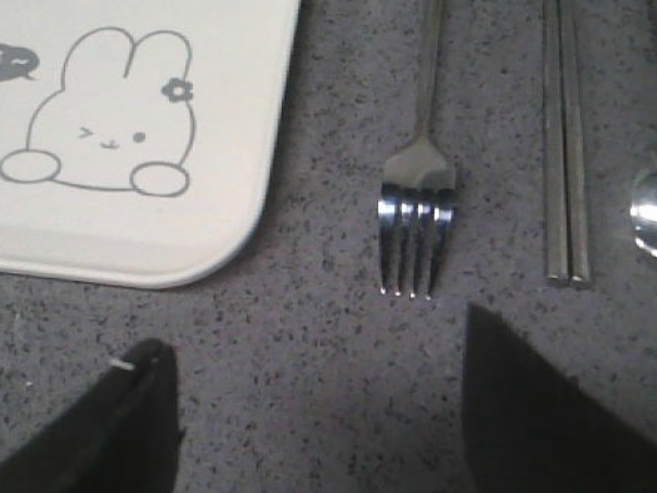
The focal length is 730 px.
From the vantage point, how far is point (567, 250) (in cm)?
23.9

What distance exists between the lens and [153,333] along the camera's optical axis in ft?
0.76

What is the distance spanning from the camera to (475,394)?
0.11m

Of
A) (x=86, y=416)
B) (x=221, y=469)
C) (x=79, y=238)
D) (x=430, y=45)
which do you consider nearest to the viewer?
(x=86, y=416)

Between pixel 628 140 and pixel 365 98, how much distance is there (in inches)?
3.63

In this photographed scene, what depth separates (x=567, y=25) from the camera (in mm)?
273

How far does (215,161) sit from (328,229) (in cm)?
4.7

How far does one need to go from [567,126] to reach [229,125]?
0.391ft

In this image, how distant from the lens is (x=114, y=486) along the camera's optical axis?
0.283 feet

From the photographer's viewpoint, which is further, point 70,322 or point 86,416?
point 70,322

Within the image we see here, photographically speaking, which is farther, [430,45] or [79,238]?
[430,45]

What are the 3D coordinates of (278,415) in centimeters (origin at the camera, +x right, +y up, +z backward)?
(-1.5, -5.0, -22.3)

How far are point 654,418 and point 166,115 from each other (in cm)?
18.6

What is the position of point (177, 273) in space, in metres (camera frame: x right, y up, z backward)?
(-0.048, -0.009, -0.232)

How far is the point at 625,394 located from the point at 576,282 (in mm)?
35

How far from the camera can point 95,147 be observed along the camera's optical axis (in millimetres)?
258

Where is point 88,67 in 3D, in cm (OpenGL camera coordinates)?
(-9.1, 6.8, -27.1)

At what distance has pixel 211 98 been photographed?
265 mm

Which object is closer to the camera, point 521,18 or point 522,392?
point 522,392

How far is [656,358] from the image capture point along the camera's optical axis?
0.23 meters

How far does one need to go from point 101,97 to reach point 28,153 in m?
0.03

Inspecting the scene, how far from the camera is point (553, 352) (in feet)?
0.75

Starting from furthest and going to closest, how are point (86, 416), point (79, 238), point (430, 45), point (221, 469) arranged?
point (430, 45)
point (79, 238)
point (221, 469)
point (86, 416)
